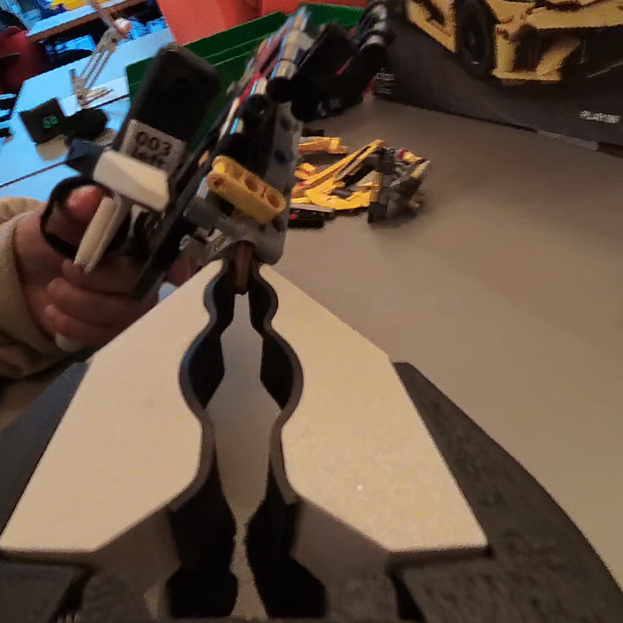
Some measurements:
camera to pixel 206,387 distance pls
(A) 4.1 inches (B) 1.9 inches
A
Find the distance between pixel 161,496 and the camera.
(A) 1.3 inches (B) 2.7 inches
B
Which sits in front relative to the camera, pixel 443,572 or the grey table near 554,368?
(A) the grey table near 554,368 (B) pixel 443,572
B
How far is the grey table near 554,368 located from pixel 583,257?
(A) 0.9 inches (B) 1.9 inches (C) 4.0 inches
C
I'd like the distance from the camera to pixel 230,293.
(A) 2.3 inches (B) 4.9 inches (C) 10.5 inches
B
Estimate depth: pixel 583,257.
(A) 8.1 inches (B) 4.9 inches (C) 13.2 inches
C
